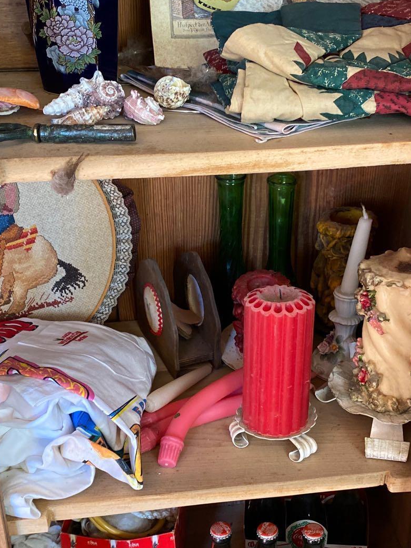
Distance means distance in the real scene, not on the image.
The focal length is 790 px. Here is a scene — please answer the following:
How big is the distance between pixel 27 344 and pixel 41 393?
13cm

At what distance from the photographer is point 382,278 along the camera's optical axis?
100cm

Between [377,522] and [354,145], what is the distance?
91 cm

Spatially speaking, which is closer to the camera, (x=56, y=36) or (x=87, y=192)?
(x=56, y=36)

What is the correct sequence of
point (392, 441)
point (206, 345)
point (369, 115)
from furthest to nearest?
point (206, 345)
point (392, 441)
point (369, 115)

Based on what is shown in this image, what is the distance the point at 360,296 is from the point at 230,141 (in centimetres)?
32

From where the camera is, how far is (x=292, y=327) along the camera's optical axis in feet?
3.21

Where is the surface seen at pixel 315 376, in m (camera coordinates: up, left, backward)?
(-0.16, -0.17, -1.20)

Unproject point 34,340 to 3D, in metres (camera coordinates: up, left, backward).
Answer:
(-0.09, 0.24, -1.14)

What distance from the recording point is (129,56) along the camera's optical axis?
3.57ft

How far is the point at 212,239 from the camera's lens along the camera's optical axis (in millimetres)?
1305

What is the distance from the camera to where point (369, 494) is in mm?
1512

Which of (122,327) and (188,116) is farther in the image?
(122,327)

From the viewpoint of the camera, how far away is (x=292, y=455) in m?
1.04

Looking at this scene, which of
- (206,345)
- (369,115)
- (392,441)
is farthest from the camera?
(206,345)

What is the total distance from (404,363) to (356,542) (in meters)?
0.44

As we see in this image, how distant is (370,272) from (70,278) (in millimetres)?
460

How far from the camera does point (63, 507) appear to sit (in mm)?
970

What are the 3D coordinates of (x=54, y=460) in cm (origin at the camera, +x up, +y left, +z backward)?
(-23, 19, -99)

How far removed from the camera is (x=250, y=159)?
0.80m

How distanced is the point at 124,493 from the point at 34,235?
408mm

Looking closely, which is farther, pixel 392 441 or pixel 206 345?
pixel 206 345

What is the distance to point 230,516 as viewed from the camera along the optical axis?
142 centimetres
